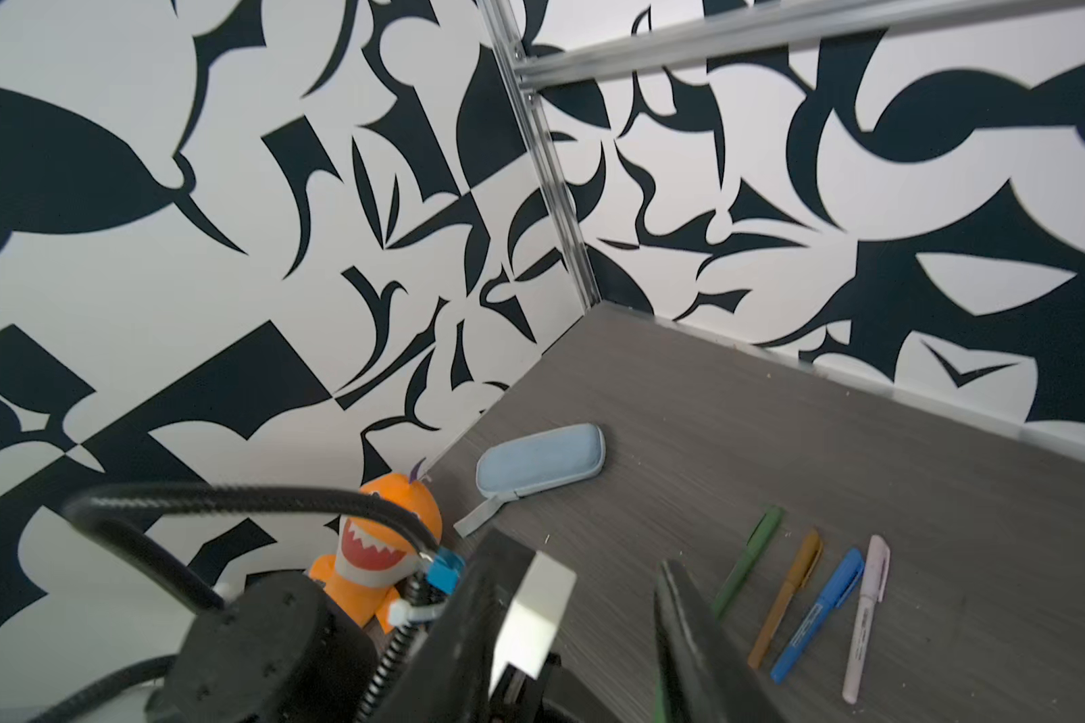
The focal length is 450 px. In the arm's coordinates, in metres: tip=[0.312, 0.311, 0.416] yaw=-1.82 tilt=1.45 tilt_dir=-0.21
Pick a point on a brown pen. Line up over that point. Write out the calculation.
Brown pen: pixel (811, 549)
Going straight down, the gripper lands: below the picture
Error right in the picture ≈ 0.112 m
Error up in the picture ≈ 0.209 m
Picture right, in the arm's axes = (cos(yaw), sin(yaw)) = (cos(-1.82), sin(-1.82)) = (-0.247, -0.969)
Picture up, in the arm's axes = (-sin(yaw), cos(yaw)) = (0.969, -0.247)
Move = error right × picture right + error up × picture up = 0.112 × (-0.247, -0.969) + 0.209 × (0.969, -0.247) = (0.175, -0.160) m
Target = tip + move = (0.312, 0.311) + (0.175, -0.160) = (0.487, 0.151) m
Distance to move = √(0.175² + (-0.160)²) = 0.237 m
Lined up to begin with (within 0.02 m)? 0.237 ≥ 0.02, so no
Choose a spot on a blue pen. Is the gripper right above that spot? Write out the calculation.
Blue pen: pixel (843, 580)
Going straight down, the gripper lands: below the picture
Error right in the picture ≈ 0.129 m
Error up in the picture ≈ 0.179 m
Picture right, in the arm's axes = (cos(yaw), sin(yaw)) = (cos(-1.82), sin(-1.82)) = (-0.247, -0.969)
Picture up, in the arm's axes = (-sin(yaw), cos(yaw)) = (0.969, -0.247)
Move = error right × picture right + error up × picture up = 0.129 × (-0.247, -0.969) + 0.179 × (0.969, -0.247) = (0.142, -0.169) m
Target = tip + move = (0.312, 0.311) + (0.142, -0.169) = (0.454, 0.142) m
Distance to move = √(0.142² + (-0.169)²) = 0.221 m
Lined up (within 0.02 m)? 0.221 ≥ 0.02, so no
